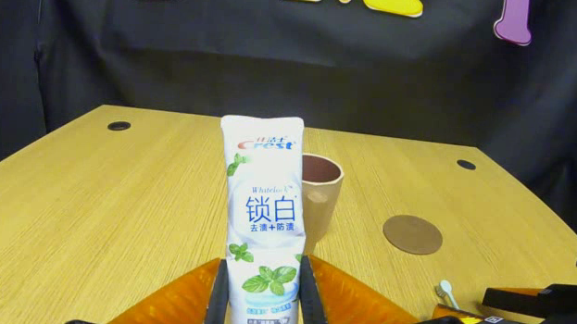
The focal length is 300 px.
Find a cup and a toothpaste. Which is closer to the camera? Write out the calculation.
Cup: pixel (319, 194), depth ≈ 29.9 cm
Toothpaste: pixel (263, 237), depth ≈ 12.7 cm
Compare the depths: 12.7 < 29.9
Closer: toothpaste
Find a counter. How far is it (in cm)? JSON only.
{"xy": [83, 218], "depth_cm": 31.0}
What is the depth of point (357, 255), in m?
0.316
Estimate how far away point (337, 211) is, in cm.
39.6
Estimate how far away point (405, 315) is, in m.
0.081
